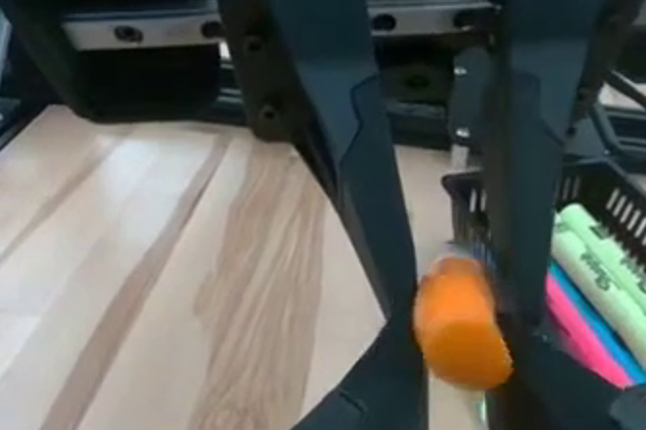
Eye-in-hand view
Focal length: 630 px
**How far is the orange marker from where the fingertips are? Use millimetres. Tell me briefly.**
Roughly 27 mm.

